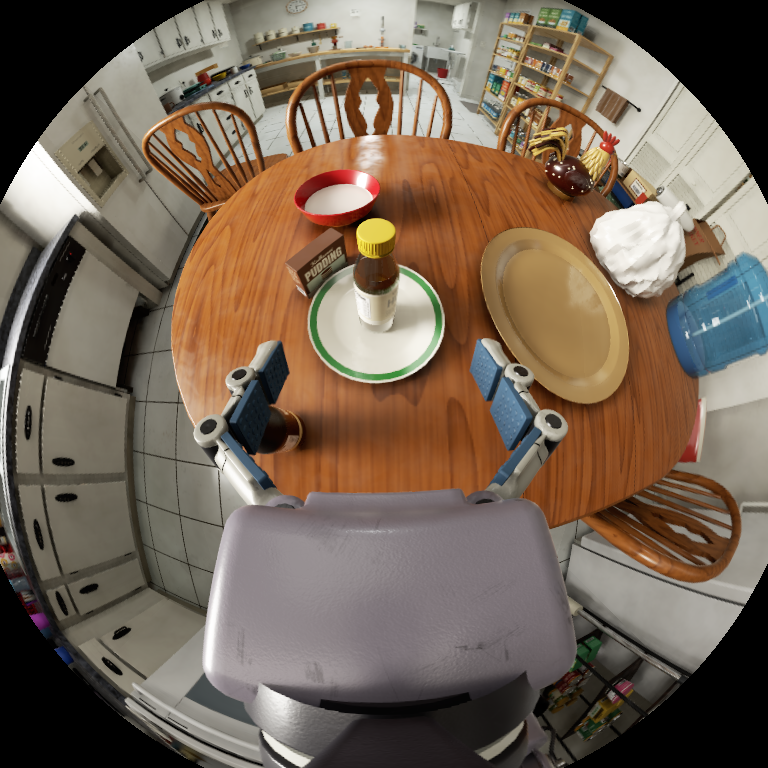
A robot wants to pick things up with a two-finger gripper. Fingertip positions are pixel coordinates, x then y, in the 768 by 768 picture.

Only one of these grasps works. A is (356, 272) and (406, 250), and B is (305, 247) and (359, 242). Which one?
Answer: A

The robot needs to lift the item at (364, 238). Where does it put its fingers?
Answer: [[348, 254], [405, 254]]

